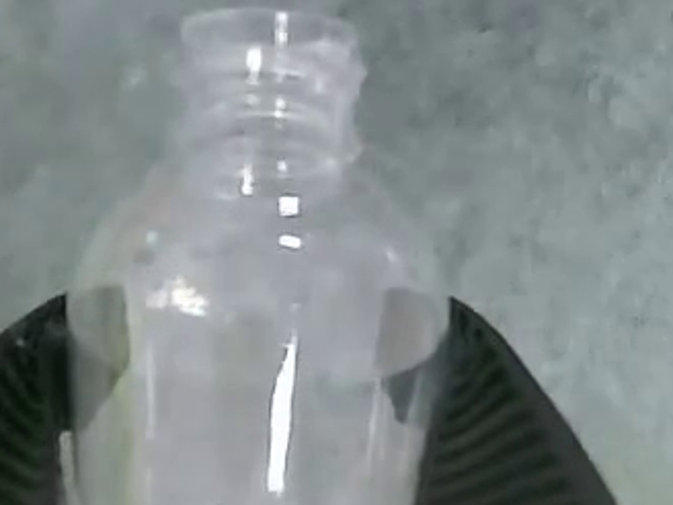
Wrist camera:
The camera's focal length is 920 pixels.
[request] What distance separates pixel (602, 298) from the camera (cm)?
[reply] 22.6 cm
[request] What distance separates pixel (526, 107) from the camera (cm)?
[reply] 20.6 cm
[request] What distance separates pixel (497, 204) from the camera (cm)?
[reply] 21.2 cm
[request] What distance separates pixel (358, 111) from the camera (cm)?
[reply] 19.7 cm
[request] What distance separates pixel (665, 181) from the camera (cm)?
[reply] 22.1 cm
[request] What distance separates pixel (628, 175) from the camera (cm)?
[reply] 21.8 cm
[request] What's the distance from my viewpoint to pixel (557, 501) (cm)?
[reply] 9.6 cm
